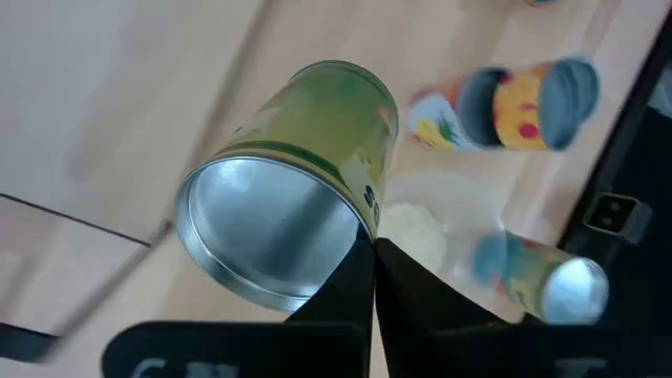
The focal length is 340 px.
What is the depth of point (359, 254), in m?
0.09
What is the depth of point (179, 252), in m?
0.29
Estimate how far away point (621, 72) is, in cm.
39.2
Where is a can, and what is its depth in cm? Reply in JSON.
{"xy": [278, 204], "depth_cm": 11.8}
